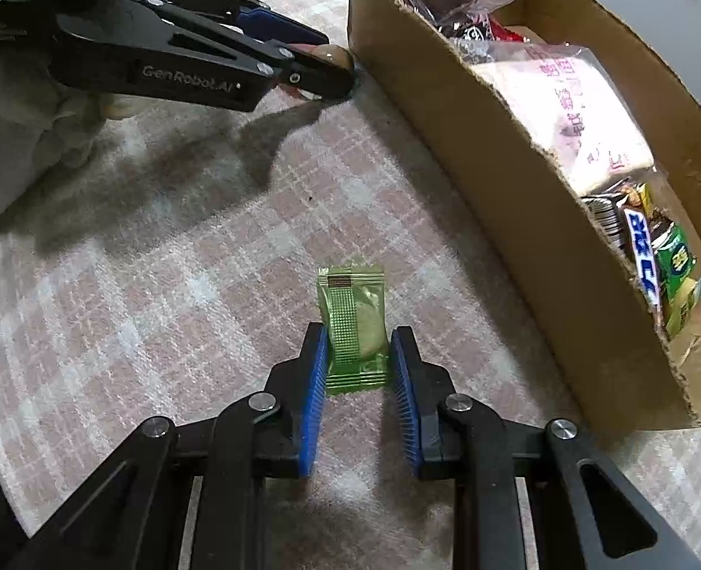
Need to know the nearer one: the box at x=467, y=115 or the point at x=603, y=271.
the point at x=603, y=271
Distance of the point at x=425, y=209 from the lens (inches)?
5.9in
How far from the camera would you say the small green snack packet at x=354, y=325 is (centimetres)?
13.1cm
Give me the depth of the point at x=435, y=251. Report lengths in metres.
0.145m
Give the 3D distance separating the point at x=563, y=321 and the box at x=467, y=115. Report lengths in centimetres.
9.0cm
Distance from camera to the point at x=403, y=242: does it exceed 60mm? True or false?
true
